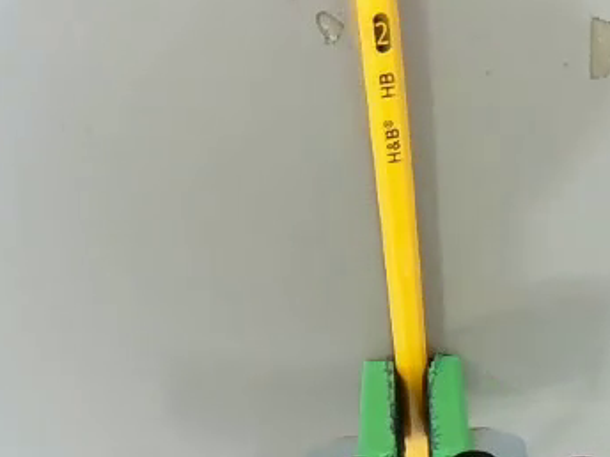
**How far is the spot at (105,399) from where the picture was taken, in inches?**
6.8 inches

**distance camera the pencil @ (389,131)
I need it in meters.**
0.122 meters

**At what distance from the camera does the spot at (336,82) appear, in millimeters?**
126 millimeters

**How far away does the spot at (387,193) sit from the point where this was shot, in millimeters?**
129 millimeters

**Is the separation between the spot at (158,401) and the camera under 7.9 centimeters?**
no

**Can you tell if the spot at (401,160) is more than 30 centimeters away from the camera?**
no

